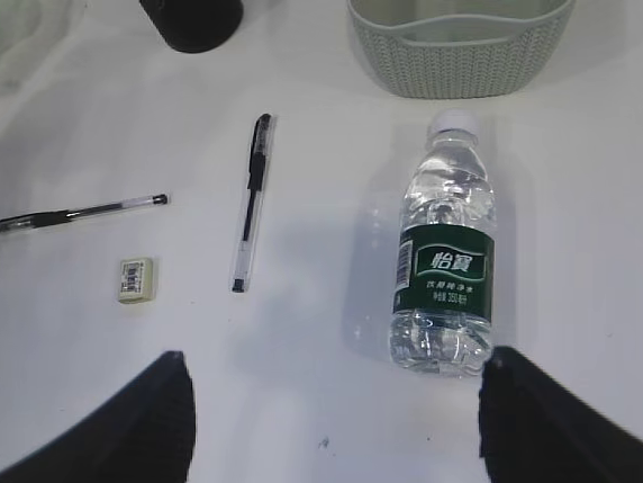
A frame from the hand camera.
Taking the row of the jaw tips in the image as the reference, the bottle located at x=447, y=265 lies above it.
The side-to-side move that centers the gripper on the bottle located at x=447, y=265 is 7.1 centimeters to the right.
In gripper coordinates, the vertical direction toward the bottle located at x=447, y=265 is down.
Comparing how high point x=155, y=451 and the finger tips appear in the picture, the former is lower.
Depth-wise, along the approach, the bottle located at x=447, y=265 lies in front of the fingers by 18.8 centimeters.
